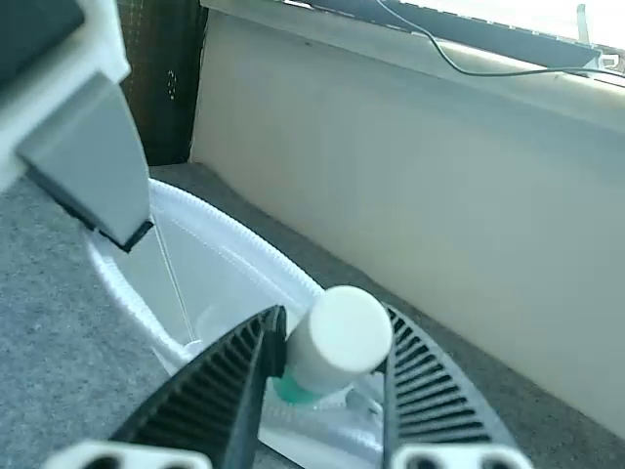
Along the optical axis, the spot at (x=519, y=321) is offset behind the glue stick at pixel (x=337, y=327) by 333 mm.
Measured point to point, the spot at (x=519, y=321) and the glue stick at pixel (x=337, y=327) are 389 mm apart.
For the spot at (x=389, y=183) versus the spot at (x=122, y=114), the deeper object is the spot at (x=389, y=183).
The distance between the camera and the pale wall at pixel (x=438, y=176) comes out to 468 mm.
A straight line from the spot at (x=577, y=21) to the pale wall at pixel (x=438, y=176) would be 428 mm long.
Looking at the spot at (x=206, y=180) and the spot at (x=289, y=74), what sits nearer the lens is the spot at (x=289, y=74).
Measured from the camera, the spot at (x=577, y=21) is 673 mm away.
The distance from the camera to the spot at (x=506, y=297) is 444 mm.
